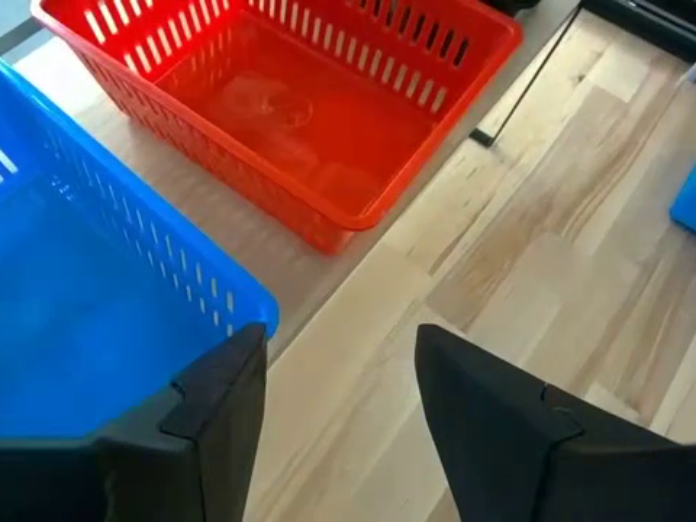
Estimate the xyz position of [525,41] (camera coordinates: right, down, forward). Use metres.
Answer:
(0.098, -0.121, 0.268)

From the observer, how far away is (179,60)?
234mm

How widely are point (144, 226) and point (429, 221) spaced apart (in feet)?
0.868

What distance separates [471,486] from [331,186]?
0.509 feet

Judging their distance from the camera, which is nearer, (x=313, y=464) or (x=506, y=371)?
(x=506, y=371)

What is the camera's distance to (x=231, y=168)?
18.5 centimetres

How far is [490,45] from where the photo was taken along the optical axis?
0.198 meters

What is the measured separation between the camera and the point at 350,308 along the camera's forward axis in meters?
0.347

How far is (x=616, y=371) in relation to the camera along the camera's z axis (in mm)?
351

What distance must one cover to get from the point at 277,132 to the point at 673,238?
0.350 m

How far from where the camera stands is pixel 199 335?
0.178m

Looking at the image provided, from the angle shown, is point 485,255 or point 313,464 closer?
point 313,464

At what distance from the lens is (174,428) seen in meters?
0.058

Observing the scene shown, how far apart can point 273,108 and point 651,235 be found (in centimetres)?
33.6

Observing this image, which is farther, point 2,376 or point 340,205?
point 340,205

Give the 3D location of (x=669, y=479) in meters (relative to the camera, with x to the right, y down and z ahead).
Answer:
(0.029, 0.020, 0.045)

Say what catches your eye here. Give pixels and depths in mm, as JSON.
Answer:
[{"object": "red basket", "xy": [276, 102], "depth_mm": 233}, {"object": "blue basket", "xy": [15, 276], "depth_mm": 178}]

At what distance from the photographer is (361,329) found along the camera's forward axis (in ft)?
1.121
